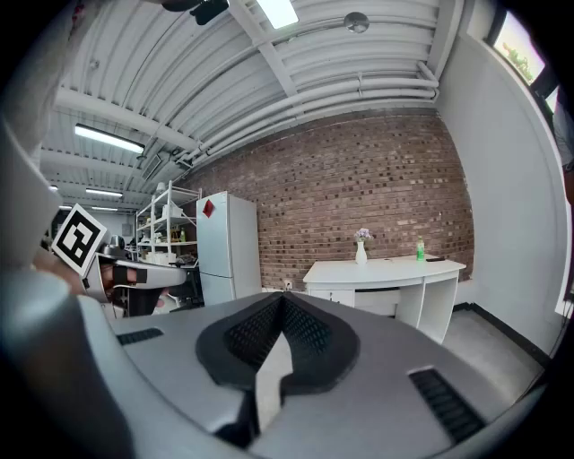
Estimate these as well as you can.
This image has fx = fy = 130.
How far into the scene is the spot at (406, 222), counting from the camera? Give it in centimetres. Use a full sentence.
Looking through the camera, the spot at (406, 222) is about 111.8 centimetres away.

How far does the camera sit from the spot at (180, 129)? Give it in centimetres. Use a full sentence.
The distance between the lens and the spot at (180, 129) is 166.4 centimetres.

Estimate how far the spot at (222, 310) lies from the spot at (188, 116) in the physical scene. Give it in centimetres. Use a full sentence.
From the spot at (188, 116) to the spot at (222, 310) it is 260.2 centimetres.

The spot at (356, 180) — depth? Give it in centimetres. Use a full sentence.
The picture puts the spot at (356, 180) at a depth of 132.8 centimetres.

